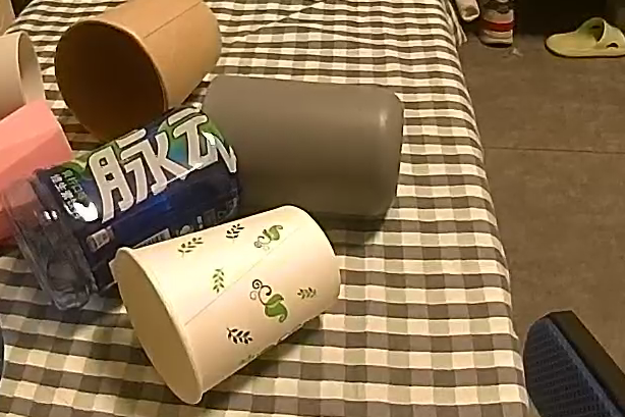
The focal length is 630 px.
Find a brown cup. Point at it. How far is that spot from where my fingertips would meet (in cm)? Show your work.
Where the fingertips would meet: at (272, 301), depth ≈ 12.9 cm
Brown cup: at (156, 35), depth ≈ 36.6 cm
Forward = object depth - fingertip depth = 36.6 - 12.9 = 23.7 cm
Right of the fingertips ≈ -6.7 cm
Down from the fingertips ≈ -9.1 cm
Total distance = sqrt(forward^2 + right^2 + down^2) = sqrt(23.7^2 + (-6.7)^2 + (-9.1)^2) = 26.3 cm
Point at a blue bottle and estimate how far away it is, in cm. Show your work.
Position in the image: (162, 181)
Edge pixels: (25, 258), (224, 141)
Size in the image = sqrt((224 - 25)^2 + (258 - 141)^2) = 231 px
Real size ≈ 11.0 cm
Depth = focal length * real size / size in the image = 630 * 11.0 / 231 = 30.0 cm
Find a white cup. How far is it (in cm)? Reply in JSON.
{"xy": [213, 297], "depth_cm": 23.3}
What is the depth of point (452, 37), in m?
0.499
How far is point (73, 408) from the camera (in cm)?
25.3
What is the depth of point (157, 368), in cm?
26.0
